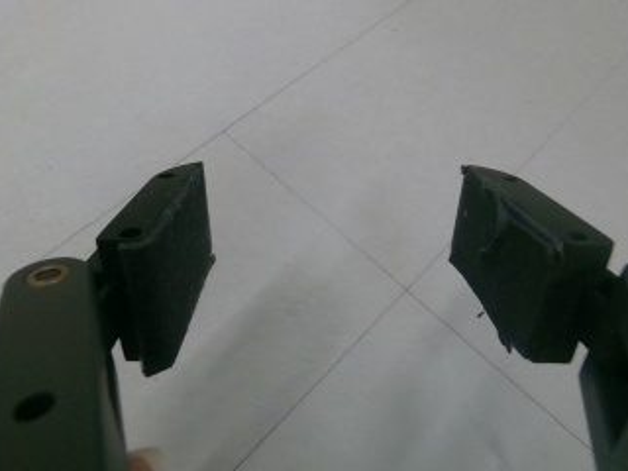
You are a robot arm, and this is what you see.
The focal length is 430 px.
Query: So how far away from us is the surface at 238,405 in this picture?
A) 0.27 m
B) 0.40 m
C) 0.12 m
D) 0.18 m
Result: C)
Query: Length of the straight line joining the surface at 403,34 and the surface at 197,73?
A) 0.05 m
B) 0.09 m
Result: B)
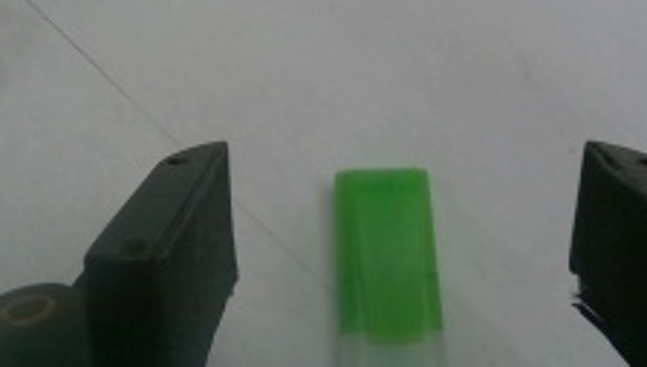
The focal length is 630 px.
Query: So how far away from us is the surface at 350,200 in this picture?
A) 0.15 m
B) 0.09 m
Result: A)
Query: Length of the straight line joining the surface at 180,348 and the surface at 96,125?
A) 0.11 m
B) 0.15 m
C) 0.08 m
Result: A)
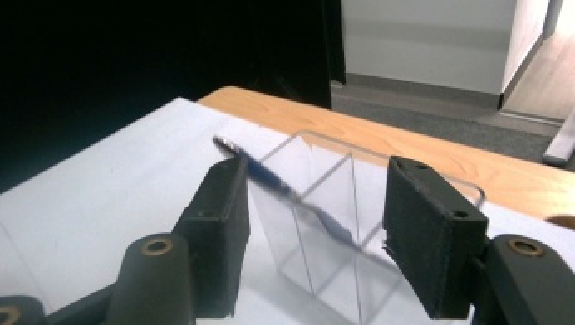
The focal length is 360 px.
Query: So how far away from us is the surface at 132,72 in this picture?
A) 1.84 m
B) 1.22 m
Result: B)
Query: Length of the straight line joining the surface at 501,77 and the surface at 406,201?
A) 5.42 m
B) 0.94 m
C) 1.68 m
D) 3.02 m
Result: C)
